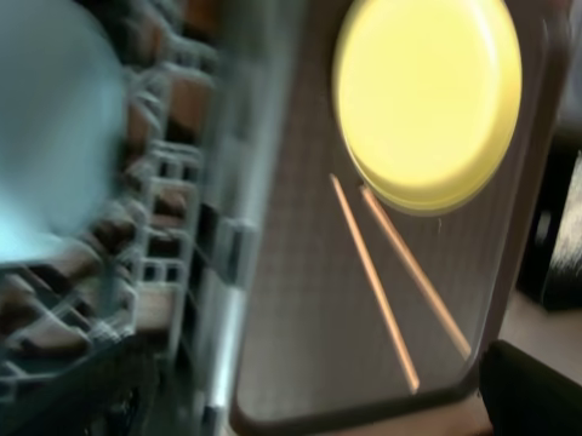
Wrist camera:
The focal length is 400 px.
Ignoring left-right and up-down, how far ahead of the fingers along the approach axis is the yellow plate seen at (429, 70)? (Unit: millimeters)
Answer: Looks like 273 mm.
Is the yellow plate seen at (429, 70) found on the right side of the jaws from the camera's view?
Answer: yes
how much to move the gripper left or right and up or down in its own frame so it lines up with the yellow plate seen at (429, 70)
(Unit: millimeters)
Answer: Shift 91 mm to the right and 39 mm up.
